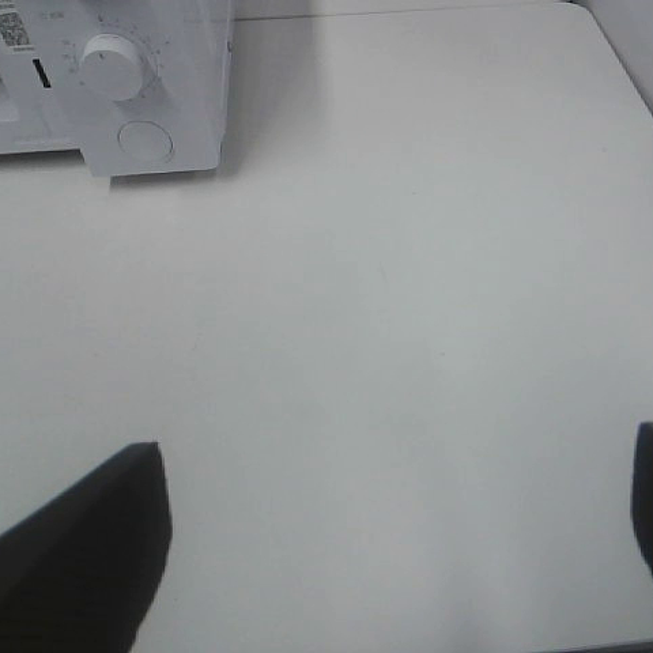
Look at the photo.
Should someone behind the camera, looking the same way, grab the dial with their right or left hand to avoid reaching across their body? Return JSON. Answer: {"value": "left"}
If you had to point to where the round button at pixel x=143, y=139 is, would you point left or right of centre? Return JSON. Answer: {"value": "left"}
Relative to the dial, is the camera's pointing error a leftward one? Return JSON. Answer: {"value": "no"}
